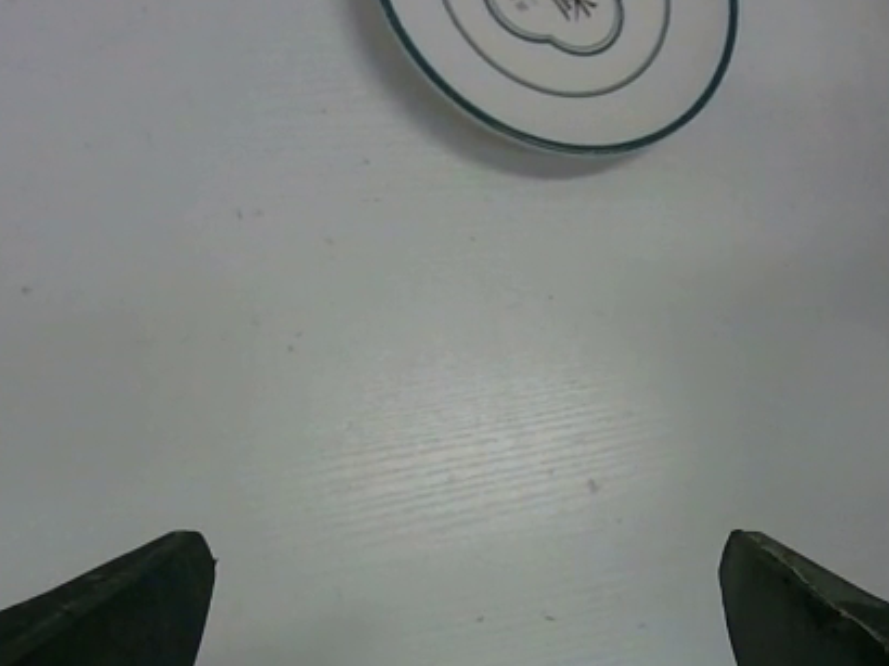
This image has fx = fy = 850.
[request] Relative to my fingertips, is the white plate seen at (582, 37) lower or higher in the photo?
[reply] higher
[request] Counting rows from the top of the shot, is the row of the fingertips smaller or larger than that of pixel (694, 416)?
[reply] larger
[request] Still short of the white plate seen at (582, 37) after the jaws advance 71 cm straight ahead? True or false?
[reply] false
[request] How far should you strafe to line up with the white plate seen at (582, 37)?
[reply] right 4.6 cm
